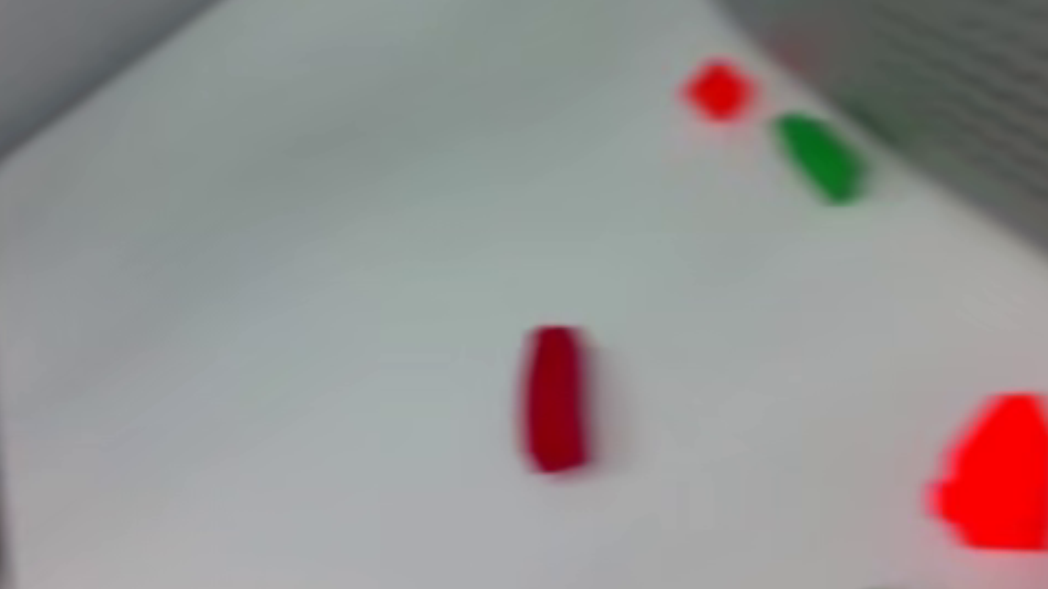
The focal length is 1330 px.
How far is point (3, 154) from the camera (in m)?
0.80
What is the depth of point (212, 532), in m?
0.44
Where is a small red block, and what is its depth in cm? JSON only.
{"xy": [998, 495], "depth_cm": 29.3}
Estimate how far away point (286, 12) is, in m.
0.70
